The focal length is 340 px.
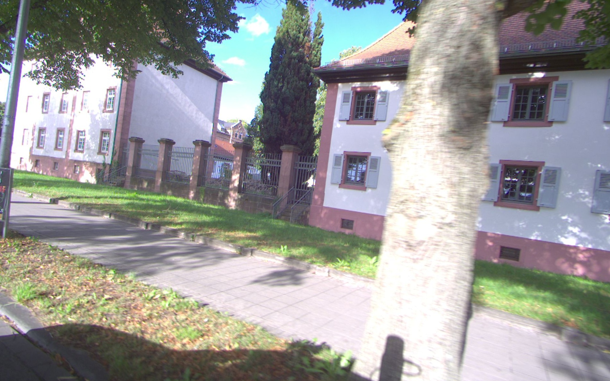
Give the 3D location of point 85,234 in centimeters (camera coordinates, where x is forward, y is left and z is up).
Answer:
(699, 464, -90)

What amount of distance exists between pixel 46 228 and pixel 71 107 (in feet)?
93.1

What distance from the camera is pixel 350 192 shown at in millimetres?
15622

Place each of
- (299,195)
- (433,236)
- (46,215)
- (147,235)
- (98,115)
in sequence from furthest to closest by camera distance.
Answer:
(98,115) > (299,195) > (46,215) > (147,235) > (433,236)

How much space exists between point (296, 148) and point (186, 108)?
56.8 feet

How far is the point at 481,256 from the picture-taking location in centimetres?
183

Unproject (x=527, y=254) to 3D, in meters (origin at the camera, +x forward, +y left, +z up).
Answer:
(11.95, -7.84, -2.18)

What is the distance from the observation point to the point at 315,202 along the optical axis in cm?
1644

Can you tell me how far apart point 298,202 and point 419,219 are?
53.8 feet

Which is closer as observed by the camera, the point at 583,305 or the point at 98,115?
the point at 583,305

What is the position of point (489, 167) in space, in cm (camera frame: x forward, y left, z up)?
(191, -104, 12)

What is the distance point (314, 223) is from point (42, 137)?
104 feet

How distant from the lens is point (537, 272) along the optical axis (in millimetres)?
9716

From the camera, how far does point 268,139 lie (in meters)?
18.0

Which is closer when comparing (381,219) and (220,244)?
(220,244)

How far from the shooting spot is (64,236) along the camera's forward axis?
6578 millimetres

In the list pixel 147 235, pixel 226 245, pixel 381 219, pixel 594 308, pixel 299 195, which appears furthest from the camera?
pixel 299 195

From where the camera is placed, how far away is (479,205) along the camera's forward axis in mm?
1852

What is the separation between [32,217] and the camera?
26.5ft

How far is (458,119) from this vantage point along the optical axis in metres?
1.85

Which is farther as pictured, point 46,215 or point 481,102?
point 46,215

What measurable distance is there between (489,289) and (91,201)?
39.7ft

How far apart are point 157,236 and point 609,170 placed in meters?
13.8
